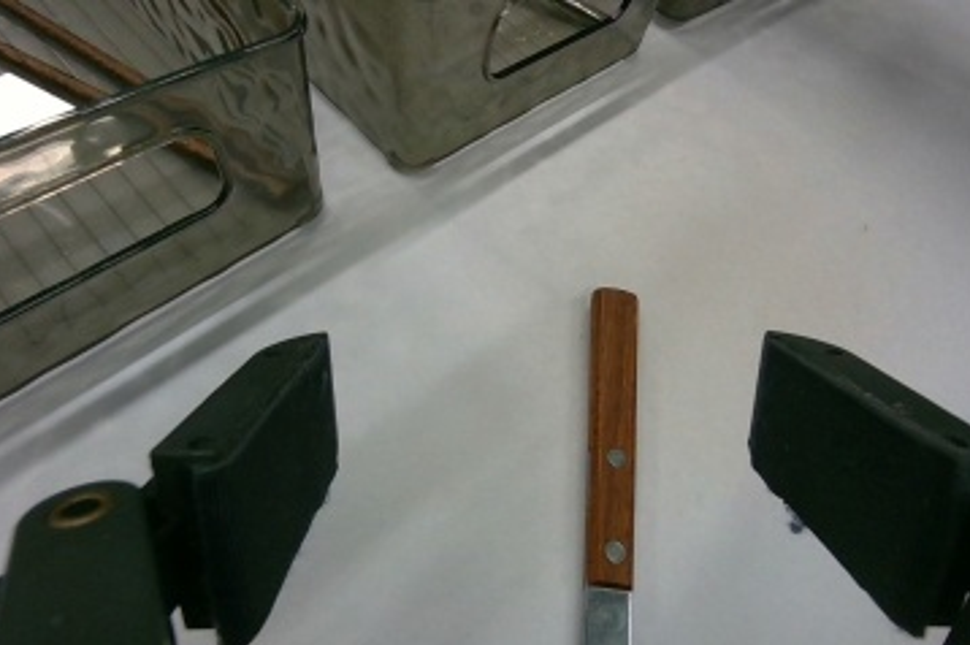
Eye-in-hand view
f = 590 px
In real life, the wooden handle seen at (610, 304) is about 10 centimeters long.
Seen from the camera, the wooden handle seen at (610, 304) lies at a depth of 20 centimeters.
